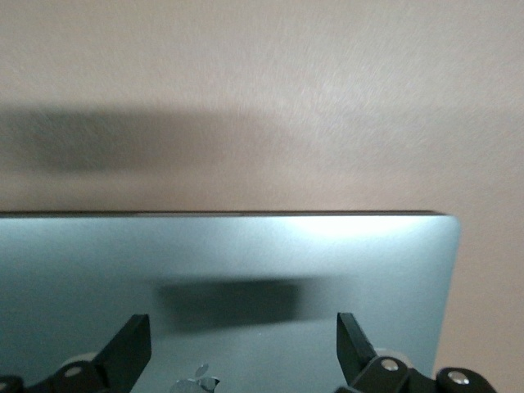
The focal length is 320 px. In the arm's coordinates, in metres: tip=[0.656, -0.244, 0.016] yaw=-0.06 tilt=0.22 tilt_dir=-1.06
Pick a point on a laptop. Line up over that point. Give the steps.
Laptop: pixel (242, 292)
Going straight down, the gripper lands at: (243, 304)
Offset right in the picture ≈ 0.000 m
Offset up in the picture ≈ 0.008 m
Picture right, in the arm's axes = (cos(yaw), sin(yaw)) = (cos(-0.06), sin(-0.06)) = (0.998, -0.060)
Picture up, in the arm's axes = (-sin(yaw), cos(yaw)) = (0.060, 0.998)
Move = offset right × picture right + offset up × picture up = 0.000 × (0.998, -0.060) + 0.008 × (0.060, 0.998) = (0.000, 0.008) m
Target = tip + move = (0.656, -0.244) + (0.000, 0.008) = (0.656, -0.236) m
Distance to move = √(0.000² + 0.008²) = 0.008 m
Lined up to begin with (within 0.02 m)? 0.008 < 0.02, so yes
